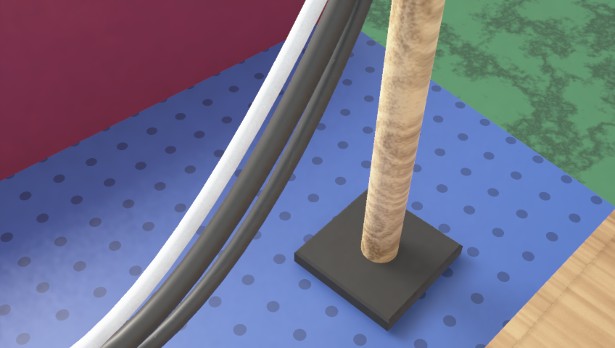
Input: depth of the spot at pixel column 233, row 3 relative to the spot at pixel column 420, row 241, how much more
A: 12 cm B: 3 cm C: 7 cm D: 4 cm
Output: A
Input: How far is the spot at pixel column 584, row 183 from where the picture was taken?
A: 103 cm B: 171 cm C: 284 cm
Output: B
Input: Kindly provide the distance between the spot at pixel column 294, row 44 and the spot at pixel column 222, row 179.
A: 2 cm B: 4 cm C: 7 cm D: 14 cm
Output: C
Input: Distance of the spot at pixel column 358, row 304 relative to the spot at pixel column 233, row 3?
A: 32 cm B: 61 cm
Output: A
